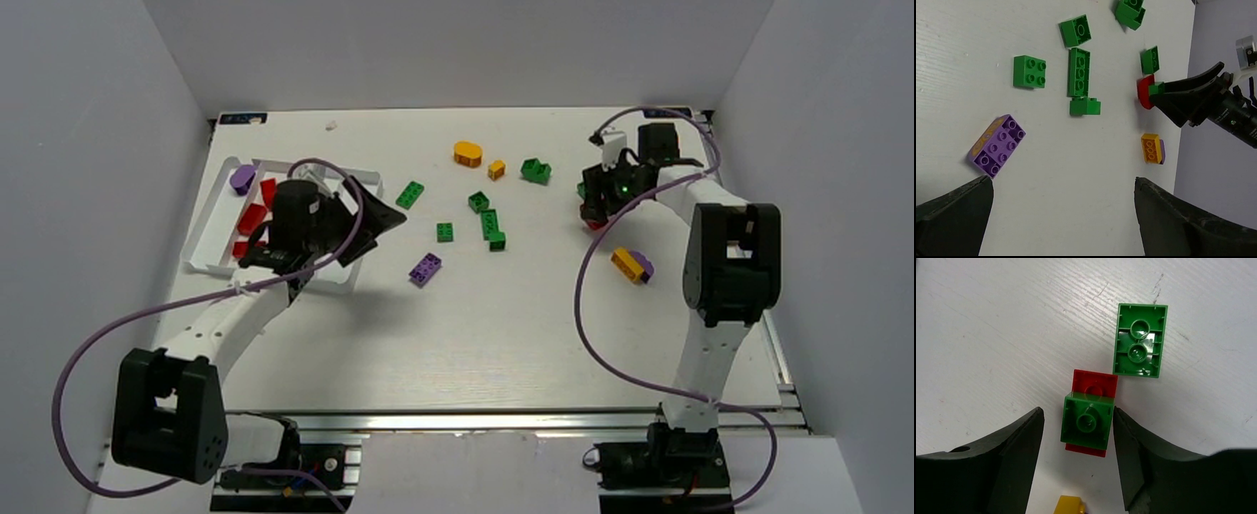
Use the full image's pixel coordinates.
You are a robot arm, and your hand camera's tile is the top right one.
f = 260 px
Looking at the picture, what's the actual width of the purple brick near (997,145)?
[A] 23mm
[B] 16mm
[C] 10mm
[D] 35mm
D
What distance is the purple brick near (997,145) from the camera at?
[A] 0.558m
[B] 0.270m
B
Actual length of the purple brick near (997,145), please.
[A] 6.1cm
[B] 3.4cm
A
